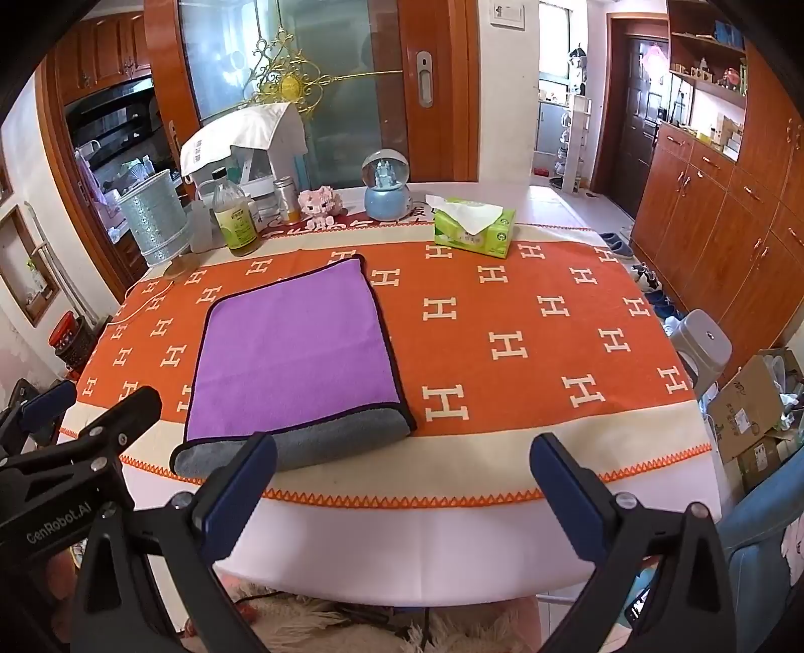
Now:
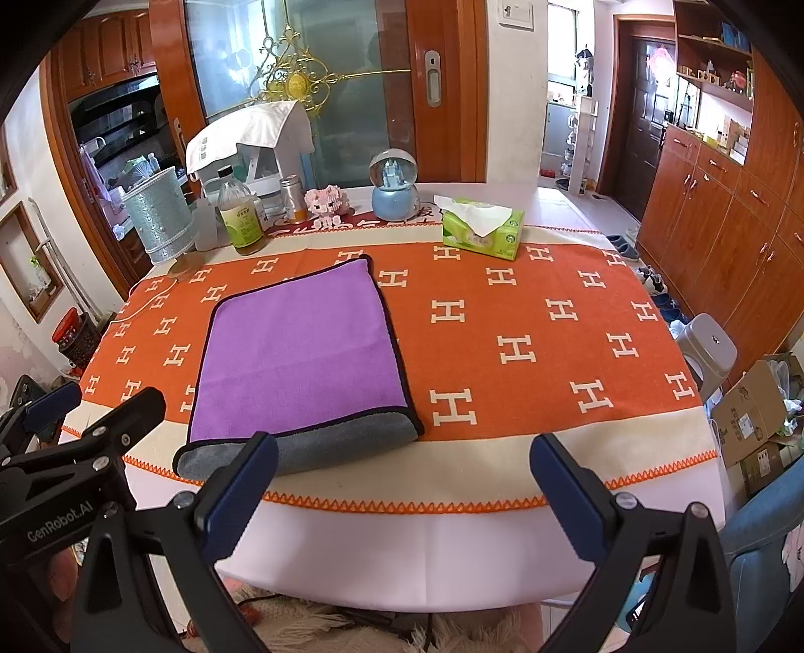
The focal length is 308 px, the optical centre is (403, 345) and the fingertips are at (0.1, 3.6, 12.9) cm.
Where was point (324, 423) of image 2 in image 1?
[319, 420]
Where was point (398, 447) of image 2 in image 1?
[392, 442]
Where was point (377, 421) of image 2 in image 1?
[371, 417]
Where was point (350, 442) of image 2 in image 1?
[344, 438]
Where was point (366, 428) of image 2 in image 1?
[360, 424]
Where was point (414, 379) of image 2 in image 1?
[407, 376]
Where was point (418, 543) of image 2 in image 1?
[414, 538]
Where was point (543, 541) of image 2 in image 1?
[540, 536]
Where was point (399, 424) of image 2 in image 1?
[392, 420]
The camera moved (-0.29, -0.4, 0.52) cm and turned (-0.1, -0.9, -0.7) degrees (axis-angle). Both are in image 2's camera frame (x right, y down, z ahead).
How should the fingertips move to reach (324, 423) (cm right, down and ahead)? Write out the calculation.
Same point in image 1: (319, 420)
Lens distortion: small
Corrected for the turn = (319, 420) rotated by (0.1, 0.9, 0.7) degrees = (323, 418)
Disparity in y = 418 − 423 = -5 px, too small to triangulate
Depth ≈ 32.1 cm
Right of the camera ≈ -8.6 cm
Down from the camera ≈ 8.5 cm
Offset = (right, down, depth) − fingertips = (-8.6, 8.5, 32.1) − (0.1, 3.6, 12.9) = (-8.7, 4.9, 19.2) cm
Between the fingers? no
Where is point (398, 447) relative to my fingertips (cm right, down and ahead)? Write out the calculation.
Same point in image 1: (392, 442)
Lens distortion: small
Corrected for the turn = (392, 442) rotated by (0.1, 0.9, 0.7) degrees = (396, 441)
Disparity in y = 441 − 447 = -6 px, too small to triangulate
Depth ≈ 30.8 cm
Right of the camera ≈ -0.5 cm
Down from the camera ≈ 10.6 cm
Offset = (right, down, depth) − fingertips = (-0.5, 10.6, 30.8) − (0.1, 3.6, 12.9) = (-0.6, 7.0, 17.9) cm
Between the fingers? no
